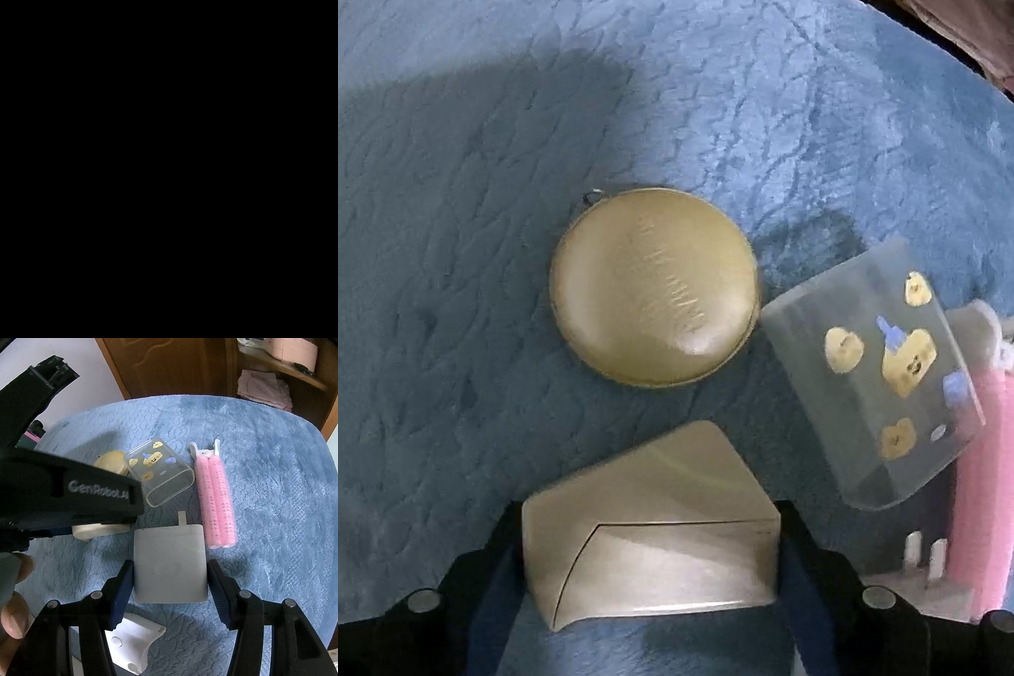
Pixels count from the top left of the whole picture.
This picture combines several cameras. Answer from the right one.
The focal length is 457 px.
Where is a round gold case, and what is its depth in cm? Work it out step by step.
Position in the image: (655, 285)
Edges: (549, 301), (757, 274)
Size in pixels = sqrt((757 - 549)^2 + (301 - 274)^2) = 210 px
Real size ≈ 5.4 cm
Distance from the camera = focal length * real size / size in pixels = 457 * 5.4 / 210 = 11.8 cm
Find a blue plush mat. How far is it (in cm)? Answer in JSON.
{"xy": [350, 269], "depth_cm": 11.7}
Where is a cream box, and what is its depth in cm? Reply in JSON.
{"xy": [654, 537], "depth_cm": 9.7}
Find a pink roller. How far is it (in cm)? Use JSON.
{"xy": [990, 484], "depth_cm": 11.2}
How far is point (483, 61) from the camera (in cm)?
12.3
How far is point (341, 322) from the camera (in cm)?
11.7
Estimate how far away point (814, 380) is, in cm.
11.0
